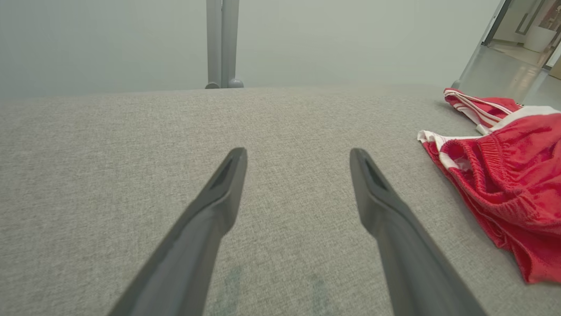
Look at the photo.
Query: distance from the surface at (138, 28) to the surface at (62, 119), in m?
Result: 0.342 metres.
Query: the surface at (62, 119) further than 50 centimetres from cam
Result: No.
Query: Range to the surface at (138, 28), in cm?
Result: 47.7 centimetres.
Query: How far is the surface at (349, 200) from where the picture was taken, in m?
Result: 0.193 metres.
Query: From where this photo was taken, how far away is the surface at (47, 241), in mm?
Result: 136 millimetres.
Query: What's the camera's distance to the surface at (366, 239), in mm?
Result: 169 millimetres.
